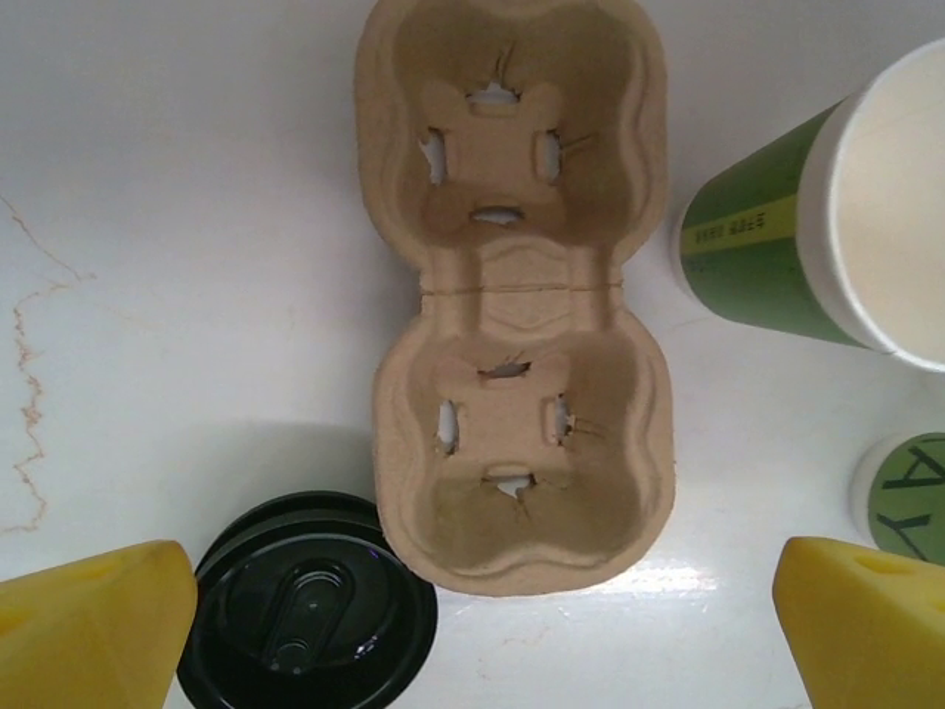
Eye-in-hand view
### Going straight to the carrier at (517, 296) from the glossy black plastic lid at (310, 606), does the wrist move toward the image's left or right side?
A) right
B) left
A)

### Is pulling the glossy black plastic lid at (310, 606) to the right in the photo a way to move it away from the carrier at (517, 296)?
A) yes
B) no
B)

